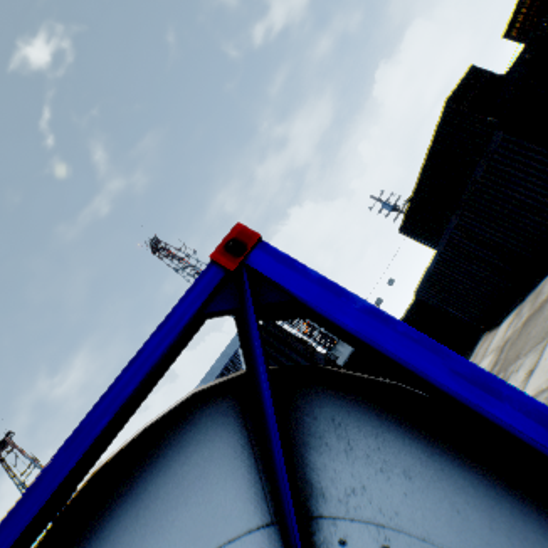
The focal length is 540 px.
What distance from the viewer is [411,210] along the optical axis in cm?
3398

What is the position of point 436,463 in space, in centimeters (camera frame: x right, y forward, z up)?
(56, 223, -68)

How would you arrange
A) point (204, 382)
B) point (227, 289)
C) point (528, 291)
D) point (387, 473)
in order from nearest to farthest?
point (387, 473) → point (227, 289) → point (204, 382) → point (528, 291)

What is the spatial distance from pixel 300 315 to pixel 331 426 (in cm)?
51

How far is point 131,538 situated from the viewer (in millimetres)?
2074

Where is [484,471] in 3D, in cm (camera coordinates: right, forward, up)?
(73, 224, -70)

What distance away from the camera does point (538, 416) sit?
7.03 feet

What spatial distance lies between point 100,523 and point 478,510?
1.37m

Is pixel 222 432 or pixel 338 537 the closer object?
pixel 338 537

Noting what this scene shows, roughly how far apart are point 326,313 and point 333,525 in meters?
0.75

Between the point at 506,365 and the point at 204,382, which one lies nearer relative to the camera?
the point at 204,382

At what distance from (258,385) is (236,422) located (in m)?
0.21

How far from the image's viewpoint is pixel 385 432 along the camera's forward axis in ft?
7.49

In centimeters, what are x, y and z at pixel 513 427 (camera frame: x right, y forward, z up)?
(79, 213, -51)

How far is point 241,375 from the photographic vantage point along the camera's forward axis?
8.05ft

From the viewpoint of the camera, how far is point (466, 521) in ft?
6.93

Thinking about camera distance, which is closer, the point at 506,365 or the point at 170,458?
the point at 170,458

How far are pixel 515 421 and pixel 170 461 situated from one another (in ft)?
4.14

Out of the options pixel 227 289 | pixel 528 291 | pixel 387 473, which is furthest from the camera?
pixel 528 291

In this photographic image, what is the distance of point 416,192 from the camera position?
3227cm

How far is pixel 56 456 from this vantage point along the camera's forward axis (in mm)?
2043

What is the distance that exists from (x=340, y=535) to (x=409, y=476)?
0.34 m

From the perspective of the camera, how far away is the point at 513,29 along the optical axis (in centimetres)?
2976
